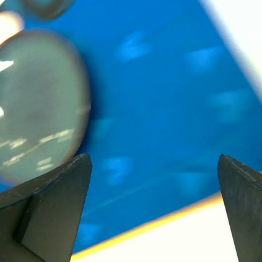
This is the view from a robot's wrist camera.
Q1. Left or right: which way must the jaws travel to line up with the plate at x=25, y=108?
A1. left

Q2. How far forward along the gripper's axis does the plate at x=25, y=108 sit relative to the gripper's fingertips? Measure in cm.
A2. 17.2

